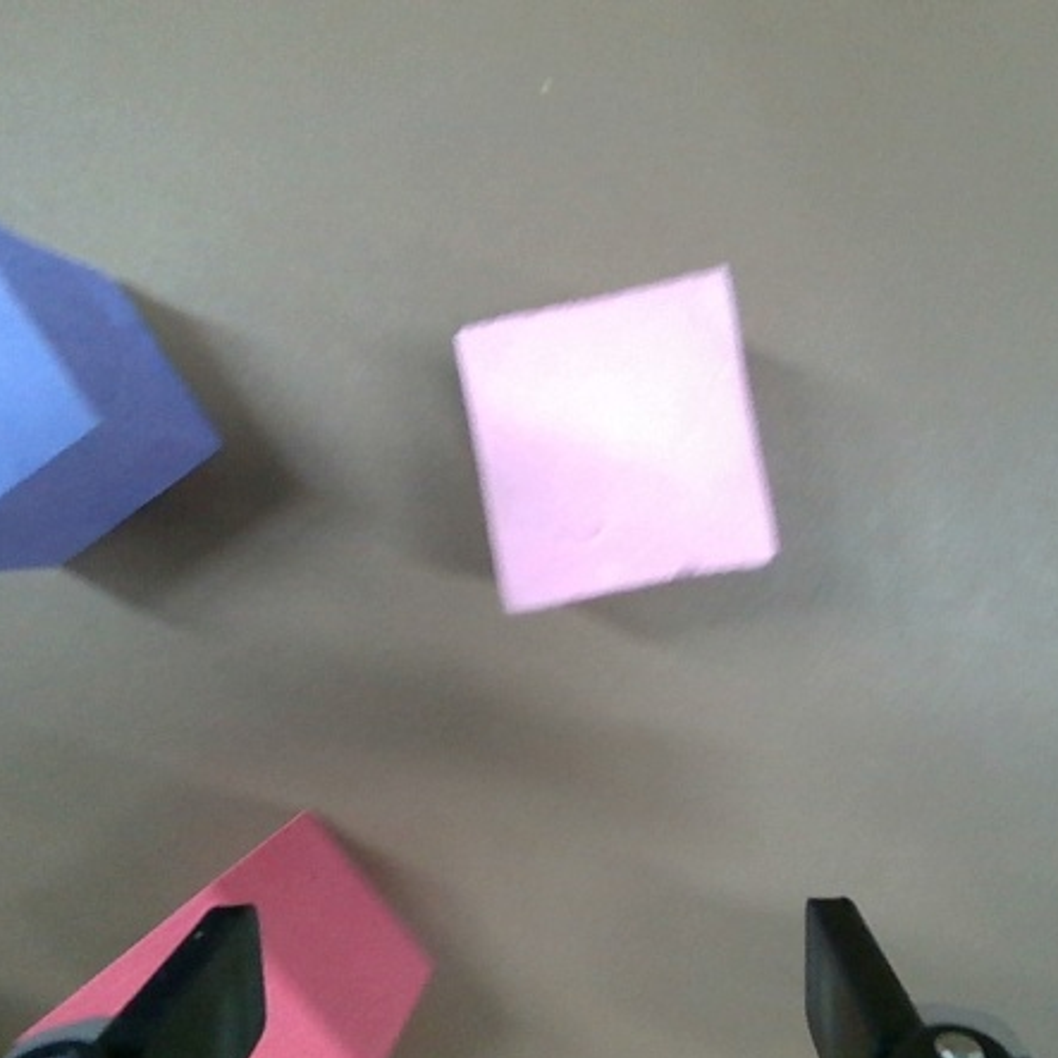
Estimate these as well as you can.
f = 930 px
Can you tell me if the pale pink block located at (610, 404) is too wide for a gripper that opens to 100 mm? nope
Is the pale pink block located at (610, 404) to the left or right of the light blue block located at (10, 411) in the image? right
